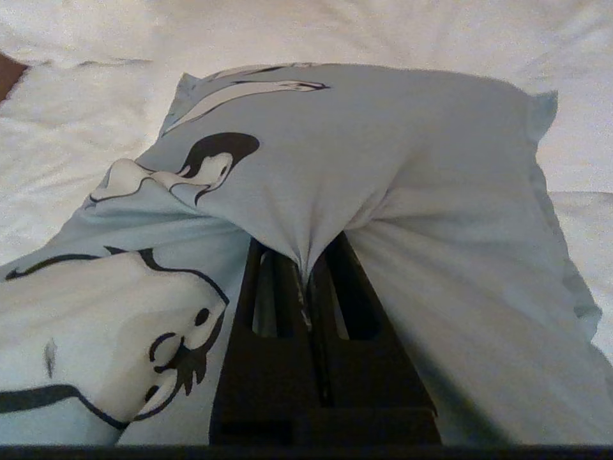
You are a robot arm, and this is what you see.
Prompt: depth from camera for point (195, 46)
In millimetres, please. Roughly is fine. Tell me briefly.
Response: Close to 762mm.

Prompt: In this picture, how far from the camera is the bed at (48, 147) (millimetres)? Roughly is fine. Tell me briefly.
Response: The camera is 876mm from the bed at (48, 147).

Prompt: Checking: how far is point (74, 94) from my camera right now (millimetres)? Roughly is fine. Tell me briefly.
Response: About 976mm from the camera.

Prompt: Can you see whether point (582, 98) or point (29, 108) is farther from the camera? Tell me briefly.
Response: Point (29, 108), I'd say.

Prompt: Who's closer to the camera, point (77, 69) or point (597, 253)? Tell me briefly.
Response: Point (597, 253) is closer to the camera.

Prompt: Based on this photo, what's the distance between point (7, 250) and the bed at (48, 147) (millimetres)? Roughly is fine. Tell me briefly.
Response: About 269mm.

